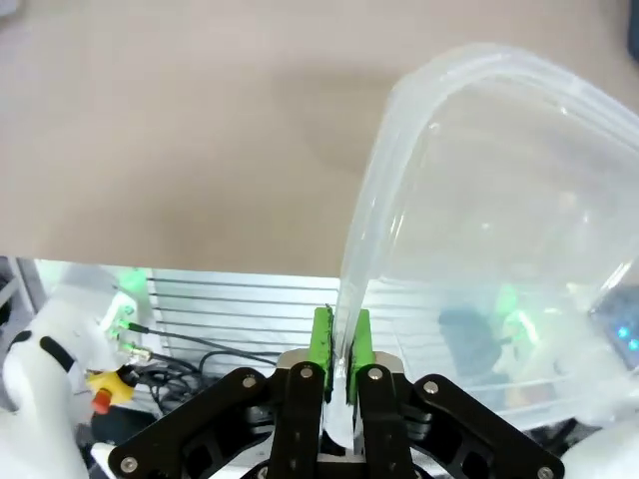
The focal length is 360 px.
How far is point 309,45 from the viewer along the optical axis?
0.269 m

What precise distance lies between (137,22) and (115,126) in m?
0.100

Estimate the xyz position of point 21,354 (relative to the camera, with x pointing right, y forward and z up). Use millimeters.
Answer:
(-392, 344, -145)

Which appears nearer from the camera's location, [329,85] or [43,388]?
[329,85]

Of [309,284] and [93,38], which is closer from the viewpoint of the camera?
[93,38]

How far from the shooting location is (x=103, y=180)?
0.317m

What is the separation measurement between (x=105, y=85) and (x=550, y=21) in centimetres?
42.8

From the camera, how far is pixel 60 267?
49.9cm

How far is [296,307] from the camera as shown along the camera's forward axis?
0.571 m

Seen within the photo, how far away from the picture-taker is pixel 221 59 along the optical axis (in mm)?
272

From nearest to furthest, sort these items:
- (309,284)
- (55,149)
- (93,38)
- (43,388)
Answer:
(93,38)
(55,149)
(43,388)
(309,284)

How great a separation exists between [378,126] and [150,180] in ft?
0.723

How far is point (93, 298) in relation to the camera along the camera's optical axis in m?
0.483

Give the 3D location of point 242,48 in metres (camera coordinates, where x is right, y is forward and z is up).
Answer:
(-0.065, 0.268, 0.165)

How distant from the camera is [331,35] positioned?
26.6 centimetres

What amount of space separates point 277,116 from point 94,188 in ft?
0.669

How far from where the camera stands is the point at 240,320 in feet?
1.902

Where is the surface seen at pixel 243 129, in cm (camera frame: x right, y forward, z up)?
(-6.7, 30.3, 10.2)

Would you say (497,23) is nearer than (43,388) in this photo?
Yes

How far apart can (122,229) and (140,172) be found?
70mm

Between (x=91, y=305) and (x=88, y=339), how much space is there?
0.055m

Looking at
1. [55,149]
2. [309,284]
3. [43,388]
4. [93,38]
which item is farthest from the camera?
[309,284]

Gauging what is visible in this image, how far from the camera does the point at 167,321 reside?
576 mm
